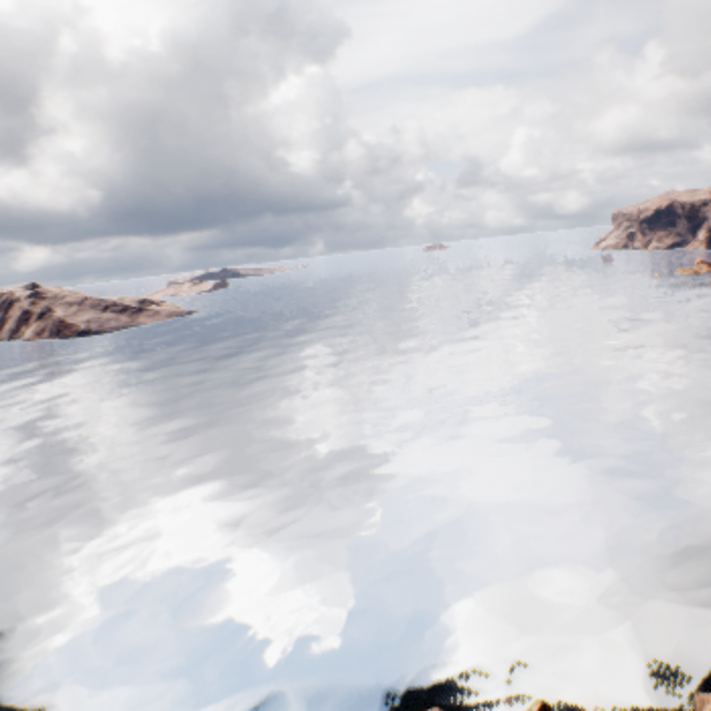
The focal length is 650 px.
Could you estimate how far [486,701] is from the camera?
17.9 m

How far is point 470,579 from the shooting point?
23852 millimetres

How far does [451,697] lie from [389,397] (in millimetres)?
33766

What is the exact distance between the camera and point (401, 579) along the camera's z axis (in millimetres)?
24736

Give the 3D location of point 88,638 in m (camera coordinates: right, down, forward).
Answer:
(-9.04, 9.78, 24.74)

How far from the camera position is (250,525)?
105 ft

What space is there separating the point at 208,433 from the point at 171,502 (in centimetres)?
1270

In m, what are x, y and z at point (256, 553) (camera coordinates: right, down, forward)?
(-3.93, 8.31, 28.85)

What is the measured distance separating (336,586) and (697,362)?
120ft

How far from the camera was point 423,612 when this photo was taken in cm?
2240

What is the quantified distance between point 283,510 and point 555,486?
1322 cm

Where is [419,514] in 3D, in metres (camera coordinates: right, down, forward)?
(3.08, 7.22, 29.92)

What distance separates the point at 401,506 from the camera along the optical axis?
102ft

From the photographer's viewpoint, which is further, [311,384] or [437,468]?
[311,384]

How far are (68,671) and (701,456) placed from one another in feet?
91.7

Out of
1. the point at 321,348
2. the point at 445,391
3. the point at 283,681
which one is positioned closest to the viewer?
the point at 283,681

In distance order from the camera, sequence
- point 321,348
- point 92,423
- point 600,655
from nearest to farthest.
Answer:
1. point 600,655
2. point 92,423
3. point 321,348

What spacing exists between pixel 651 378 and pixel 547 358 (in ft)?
39.7

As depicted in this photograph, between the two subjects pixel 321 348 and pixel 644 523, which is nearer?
pixel 644 523

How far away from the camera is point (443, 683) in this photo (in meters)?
18.9

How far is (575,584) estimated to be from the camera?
2234cm

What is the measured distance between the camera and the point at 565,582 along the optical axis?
889 inches

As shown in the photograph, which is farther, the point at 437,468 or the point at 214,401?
the point at 214,401
